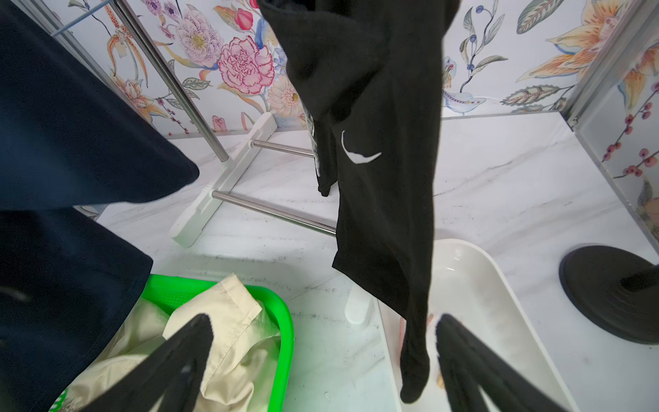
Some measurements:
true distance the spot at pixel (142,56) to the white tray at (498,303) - 90.1 cm
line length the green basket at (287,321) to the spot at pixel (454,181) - 39.2 cm
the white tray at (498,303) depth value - 29.9 cm
